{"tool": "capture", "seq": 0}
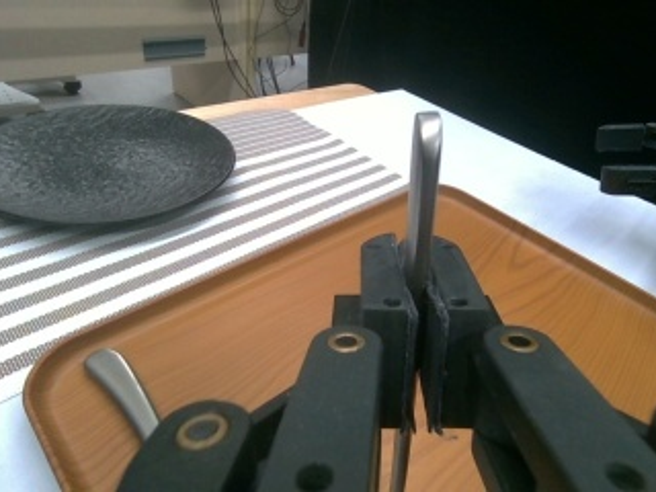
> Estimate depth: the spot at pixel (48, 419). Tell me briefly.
Approximately 22.3 cm.
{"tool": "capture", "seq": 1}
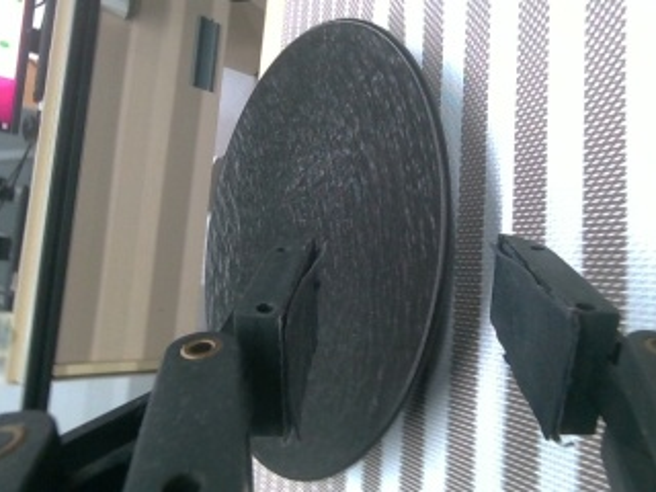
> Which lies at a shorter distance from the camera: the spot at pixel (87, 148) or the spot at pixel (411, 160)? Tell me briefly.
Pretty sure it's the spot at pixel (411, 160).
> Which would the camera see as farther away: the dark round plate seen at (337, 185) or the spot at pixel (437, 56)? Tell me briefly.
The dark round plate seen at (337, 185), by depth.
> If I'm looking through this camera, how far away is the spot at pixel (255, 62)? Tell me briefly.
Roughly 185.5 cm from the viewpoint.
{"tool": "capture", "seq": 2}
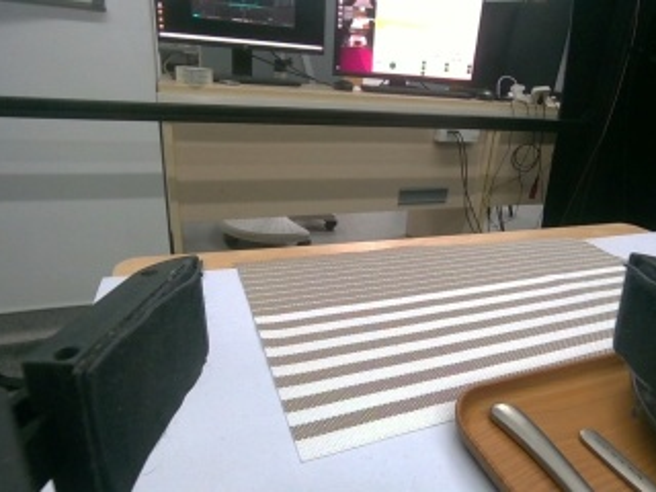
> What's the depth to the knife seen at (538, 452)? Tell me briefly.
22.8 cm from the camera.
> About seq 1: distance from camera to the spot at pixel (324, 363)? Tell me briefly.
I'd say 19.8 cm.
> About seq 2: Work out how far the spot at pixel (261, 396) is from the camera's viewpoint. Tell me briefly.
The depth is 27.7 cm.
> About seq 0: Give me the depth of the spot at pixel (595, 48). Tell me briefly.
Looks like 102.5 cm.
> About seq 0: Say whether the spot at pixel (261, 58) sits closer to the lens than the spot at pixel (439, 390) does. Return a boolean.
false
